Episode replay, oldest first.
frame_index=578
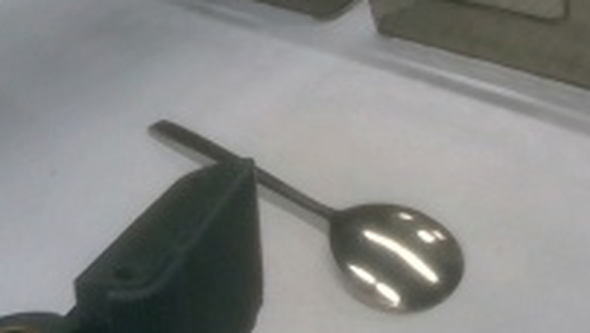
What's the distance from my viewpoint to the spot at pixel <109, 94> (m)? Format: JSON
{"result_m": 0.365}

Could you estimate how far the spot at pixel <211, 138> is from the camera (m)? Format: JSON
{"result_m": 0.308}

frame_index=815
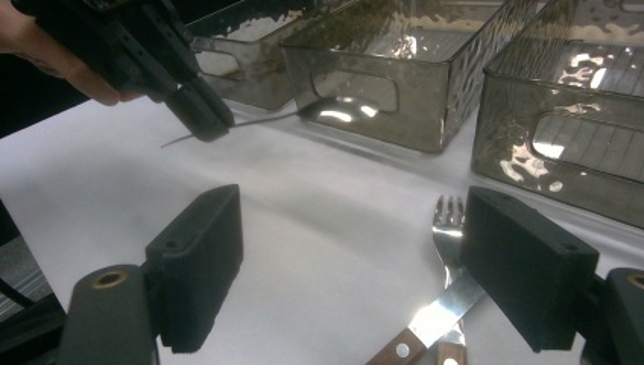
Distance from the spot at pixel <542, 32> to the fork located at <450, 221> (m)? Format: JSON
{"result_m": 0.186}

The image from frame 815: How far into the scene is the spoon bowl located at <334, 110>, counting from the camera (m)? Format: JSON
{"result_m": 0.295}

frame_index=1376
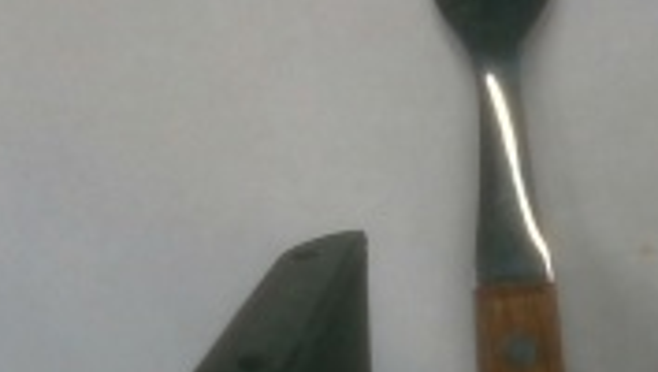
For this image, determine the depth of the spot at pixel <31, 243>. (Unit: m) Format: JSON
{"result_m": 0.169}

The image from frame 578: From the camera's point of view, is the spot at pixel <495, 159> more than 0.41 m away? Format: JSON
{"result": false}

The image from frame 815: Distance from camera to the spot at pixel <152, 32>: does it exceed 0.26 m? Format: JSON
{"result": false}

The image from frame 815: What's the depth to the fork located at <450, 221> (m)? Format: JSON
{"result_m": 0.197}

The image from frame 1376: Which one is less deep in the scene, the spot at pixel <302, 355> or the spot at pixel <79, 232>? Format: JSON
{"result": "spot at pixel <302, 355>"}

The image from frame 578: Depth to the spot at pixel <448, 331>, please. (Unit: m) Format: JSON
{"result_m": 0.194}

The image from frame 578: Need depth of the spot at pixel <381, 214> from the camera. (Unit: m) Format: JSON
{"result_m": 0.234}

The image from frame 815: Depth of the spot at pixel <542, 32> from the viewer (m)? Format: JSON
{"result_m": 0.262}

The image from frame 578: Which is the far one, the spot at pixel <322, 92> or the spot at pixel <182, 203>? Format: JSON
{"result": "spot at pixel <322, 92>"}

